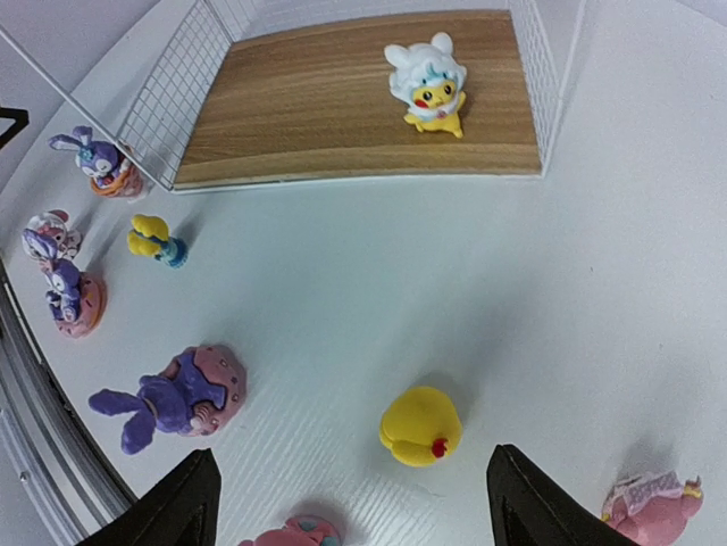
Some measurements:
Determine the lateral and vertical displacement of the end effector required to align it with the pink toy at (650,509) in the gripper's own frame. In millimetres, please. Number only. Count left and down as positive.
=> -135, 61
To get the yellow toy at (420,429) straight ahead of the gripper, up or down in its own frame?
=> down
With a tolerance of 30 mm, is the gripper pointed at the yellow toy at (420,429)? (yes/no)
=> No.
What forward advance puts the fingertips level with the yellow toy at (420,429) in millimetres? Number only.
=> 52
